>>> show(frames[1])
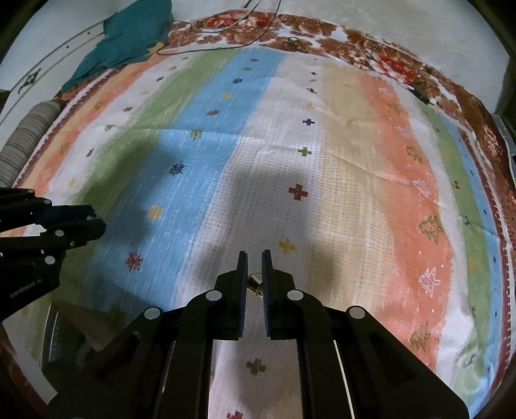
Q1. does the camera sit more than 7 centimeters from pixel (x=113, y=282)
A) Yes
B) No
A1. A

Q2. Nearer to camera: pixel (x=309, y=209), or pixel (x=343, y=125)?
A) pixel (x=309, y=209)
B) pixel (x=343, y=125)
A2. A

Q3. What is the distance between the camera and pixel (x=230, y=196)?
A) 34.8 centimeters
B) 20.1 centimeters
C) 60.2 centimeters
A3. B

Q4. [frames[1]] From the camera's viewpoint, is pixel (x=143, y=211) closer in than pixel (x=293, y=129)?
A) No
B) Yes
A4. B

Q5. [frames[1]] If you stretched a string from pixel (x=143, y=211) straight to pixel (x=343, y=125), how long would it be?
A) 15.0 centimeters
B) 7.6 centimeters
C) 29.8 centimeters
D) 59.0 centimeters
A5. C

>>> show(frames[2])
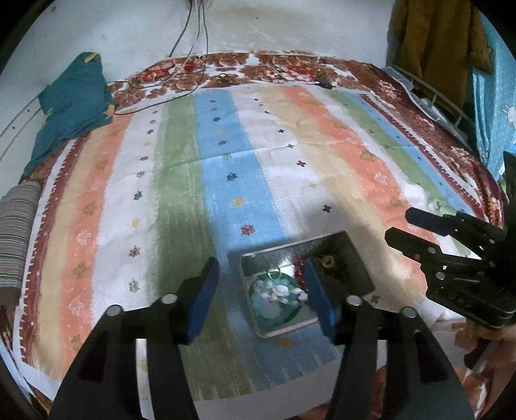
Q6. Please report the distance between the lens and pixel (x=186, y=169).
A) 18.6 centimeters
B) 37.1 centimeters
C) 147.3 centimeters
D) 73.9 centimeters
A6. B

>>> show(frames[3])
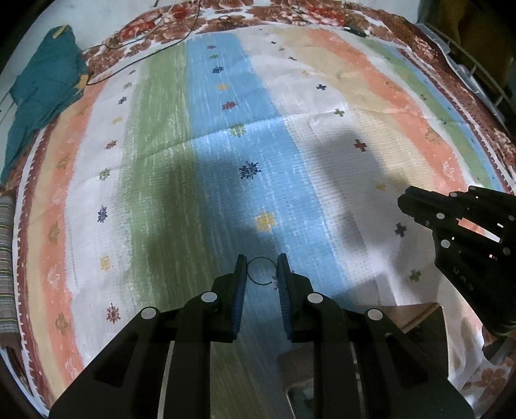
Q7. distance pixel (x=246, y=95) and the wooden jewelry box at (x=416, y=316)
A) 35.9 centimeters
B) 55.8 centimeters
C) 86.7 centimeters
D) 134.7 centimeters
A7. A

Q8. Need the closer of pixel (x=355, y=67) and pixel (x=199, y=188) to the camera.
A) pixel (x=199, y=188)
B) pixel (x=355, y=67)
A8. A

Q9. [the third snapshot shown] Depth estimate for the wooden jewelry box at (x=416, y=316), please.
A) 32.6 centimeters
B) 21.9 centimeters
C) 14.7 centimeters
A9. C

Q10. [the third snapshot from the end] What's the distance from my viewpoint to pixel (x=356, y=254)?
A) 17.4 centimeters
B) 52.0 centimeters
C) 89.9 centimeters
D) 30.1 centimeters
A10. A

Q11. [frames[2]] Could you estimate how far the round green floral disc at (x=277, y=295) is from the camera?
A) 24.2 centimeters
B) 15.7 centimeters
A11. A

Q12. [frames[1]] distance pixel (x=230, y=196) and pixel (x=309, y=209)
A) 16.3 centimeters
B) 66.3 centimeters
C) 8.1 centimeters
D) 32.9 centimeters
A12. C

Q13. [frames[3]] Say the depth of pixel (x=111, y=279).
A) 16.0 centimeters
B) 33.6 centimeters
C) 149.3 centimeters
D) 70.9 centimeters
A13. A

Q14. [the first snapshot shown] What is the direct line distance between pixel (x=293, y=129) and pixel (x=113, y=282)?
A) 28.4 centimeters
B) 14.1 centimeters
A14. A

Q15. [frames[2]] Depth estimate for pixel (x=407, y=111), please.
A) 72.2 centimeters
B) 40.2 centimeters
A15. A

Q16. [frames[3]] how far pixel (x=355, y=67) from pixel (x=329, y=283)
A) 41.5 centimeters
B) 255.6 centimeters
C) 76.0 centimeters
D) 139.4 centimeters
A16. A

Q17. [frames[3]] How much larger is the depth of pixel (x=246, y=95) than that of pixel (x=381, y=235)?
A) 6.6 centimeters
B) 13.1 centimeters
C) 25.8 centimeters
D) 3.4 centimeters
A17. A

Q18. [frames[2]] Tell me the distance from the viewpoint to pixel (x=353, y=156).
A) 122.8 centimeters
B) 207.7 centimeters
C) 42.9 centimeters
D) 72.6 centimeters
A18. C

